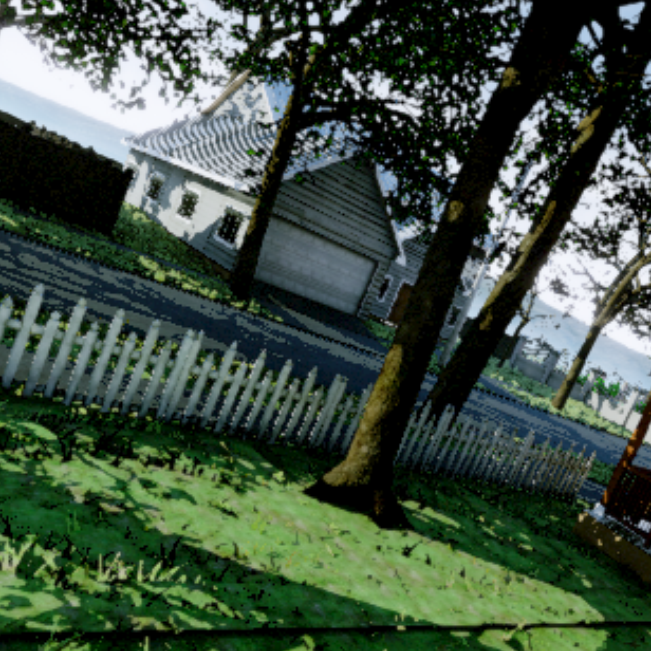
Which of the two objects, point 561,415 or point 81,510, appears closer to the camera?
point 81,510

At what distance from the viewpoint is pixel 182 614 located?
4.31 meters

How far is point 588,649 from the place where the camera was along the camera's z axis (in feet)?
19.0

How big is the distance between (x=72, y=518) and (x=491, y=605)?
361 cm

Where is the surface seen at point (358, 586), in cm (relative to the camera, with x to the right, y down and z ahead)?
(28, 216, 546)

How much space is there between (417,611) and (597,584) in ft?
11.6

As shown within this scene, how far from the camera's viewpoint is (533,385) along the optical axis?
114 feet

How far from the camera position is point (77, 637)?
3.67 metres

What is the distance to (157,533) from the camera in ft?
17.3

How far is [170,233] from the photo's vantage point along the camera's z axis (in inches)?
1237

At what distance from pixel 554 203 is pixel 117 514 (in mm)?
10739

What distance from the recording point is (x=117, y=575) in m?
4.52

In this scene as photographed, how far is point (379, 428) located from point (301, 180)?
27.4 feet

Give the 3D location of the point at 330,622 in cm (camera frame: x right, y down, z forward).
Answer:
(5, 214, 475)

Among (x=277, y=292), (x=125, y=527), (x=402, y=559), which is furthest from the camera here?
(x=277, y=292)

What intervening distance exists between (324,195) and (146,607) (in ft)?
74.0

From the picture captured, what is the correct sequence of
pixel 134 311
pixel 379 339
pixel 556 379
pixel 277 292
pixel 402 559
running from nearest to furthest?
pixel 402 559, pixel 134 311, pixel 277 292, pixel 379 339, pixel 556 379

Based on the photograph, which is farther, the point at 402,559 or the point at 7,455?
the point at 402,559

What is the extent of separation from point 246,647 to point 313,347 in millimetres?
14951

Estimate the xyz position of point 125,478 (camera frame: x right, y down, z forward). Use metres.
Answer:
(-1.63, 1.33, 6.07)

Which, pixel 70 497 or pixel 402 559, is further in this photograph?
pixel 402 559

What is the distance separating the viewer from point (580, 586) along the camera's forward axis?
7.32 m

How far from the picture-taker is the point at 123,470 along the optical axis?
623 cm
